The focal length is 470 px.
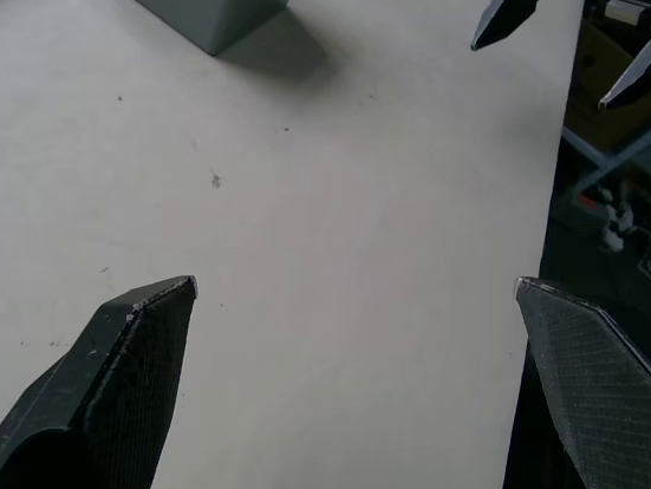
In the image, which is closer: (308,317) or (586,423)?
(586,423)

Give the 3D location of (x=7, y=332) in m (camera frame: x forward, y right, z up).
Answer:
(0.122, -0.086, -0.024)

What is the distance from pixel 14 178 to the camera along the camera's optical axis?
5.69 inches

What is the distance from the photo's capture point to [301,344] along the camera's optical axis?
0.501 feet

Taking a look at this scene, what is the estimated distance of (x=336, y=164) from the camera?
0.681 feet

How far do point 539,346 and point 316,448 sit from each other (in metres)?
0.072

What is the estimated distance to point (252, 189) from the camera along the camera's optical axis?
18.0 centimetres

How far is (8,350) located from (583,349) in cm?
13.5

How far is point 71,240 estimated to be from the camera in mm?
142

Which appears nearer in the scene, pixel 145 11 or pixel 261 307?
pixel 261 307

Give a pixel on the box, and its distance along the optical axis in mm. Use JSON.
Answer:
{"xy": [213, 2], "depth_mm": 197}

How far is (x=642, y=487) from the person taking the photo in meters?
0.063

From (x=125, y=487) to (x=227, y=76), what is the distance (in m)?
0.181

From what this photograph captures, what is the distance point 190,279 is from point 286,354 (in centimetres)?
5.9

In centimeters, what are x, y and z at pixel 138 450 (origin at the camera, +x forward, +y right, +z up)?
(6.9, -2.8, -3.1)

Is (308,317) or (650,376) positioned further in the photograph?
(308,317)

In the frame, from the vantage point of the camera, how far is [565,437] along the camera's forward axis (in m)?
0.083

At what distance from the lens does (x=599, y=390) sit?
7.3cm
